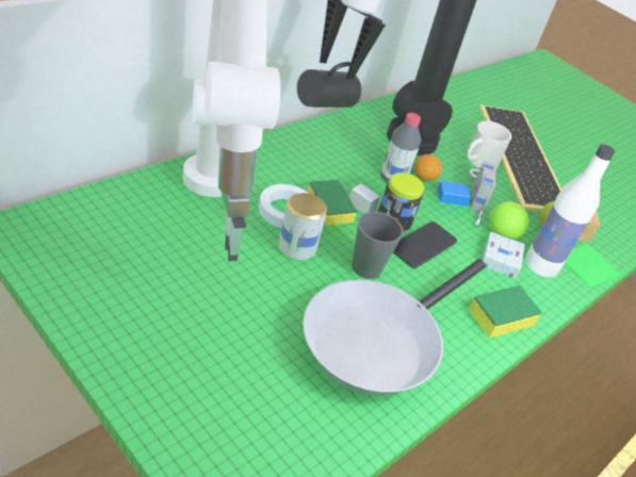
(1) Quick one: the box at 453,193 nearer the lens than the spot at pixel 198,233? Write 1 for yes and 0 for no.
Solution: 0
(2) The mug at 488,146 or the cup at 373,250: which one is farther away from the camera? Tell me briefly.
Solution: Probably the mug.
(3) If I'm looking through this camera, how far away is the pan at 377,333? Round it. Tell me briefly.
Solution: Close to 121cm.
